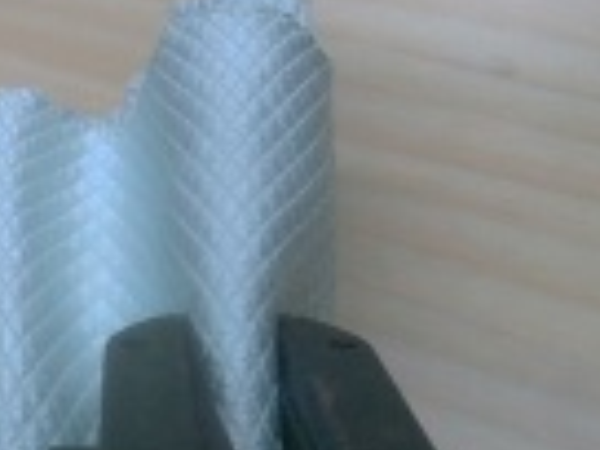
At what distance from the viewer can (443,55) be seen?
0.189 m

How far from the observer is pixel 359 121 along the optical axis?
18.1cm

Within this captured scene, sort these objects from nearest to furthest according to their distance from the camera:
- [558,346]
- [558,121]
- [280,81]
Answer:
[280,81], [558,346], [558,121]

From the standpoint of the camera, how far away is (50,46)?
193 mm

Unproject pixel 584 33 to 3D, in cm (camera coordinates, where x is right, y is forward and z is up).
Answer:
(5.0, 19.0, 3.4)

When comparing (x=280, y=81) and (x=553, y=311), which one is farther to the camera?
(x=553, y=311)

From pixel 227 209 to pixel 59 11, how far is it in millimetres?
113

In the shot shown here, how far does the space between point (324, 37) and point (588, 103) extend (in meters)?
0.049

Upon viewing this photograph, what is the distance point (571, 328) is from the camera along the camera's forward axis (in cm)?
15.9

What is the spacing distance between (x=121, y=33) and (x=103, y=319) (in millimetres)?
91

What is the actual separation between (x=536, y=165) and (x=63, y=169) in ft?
0.280

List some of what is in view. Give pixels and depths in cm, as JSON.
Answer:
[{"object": "diamond weave", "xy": [134, 222], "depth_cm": 12.2}]

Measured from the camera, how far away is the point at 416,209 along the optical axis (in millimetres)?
171

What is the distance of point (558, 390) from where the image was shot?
0.503ft

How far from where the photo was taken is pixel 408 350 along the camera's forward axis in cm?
15.7

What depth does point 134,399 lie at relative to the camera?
0.084 m

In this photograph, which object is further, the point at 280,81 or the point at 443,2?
the point at 443,2

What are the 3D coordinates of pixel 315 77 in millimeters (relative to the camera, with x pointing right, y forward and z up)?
(1, 118, 17)
